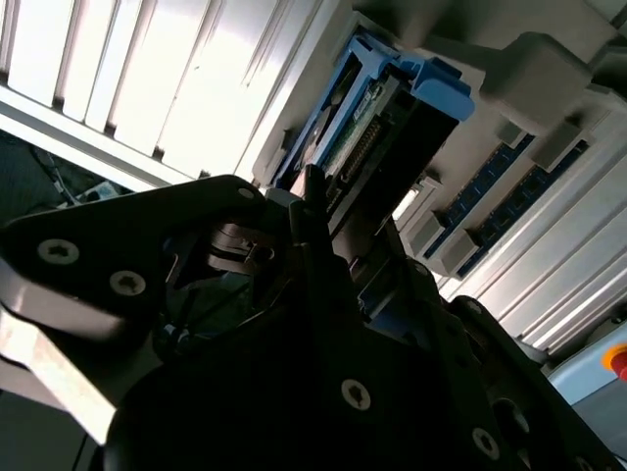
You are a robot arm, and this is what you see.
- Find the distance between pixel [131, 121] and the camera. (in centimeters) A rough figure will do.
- Around 30cm.
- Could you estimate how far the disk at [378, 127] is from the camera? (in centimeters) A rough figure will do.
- Maybe 13cm.
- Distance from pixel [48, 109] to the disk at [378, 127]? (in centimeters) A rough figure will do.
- Close to 28cm.
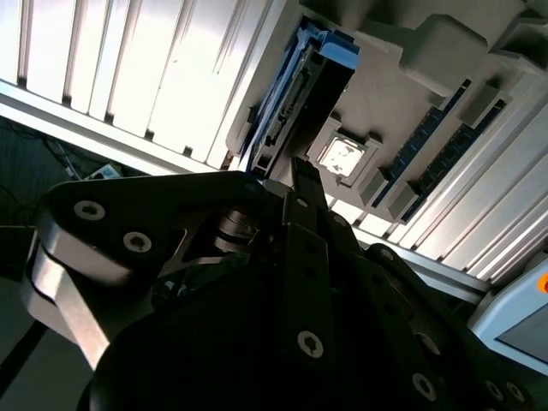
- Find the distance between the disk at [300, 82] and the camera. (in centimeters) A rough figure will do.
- Around 16cm.
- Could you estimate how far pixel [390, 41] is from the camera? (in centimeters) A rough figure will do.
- Maybe 19cm.
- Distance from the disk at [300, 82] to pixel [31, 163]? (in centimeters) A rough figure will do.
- Close to 143cm.
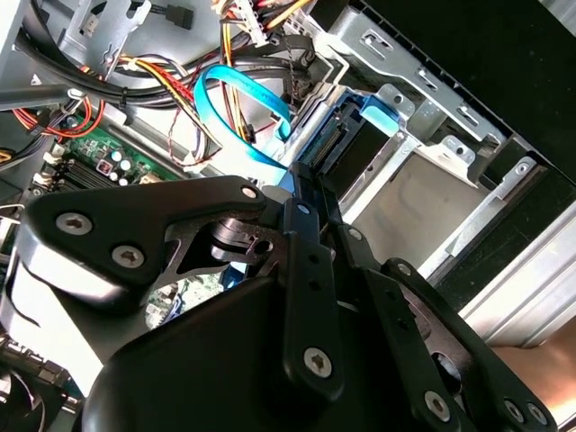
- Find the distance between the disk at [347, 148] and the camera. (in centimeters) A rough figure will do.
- Around 16cm.
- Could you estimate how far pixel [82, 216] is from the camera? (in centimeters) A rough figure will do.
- Maybe 7cm.
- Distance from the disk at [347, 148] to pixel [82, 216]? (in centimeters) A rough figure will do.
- Close to 11cm.
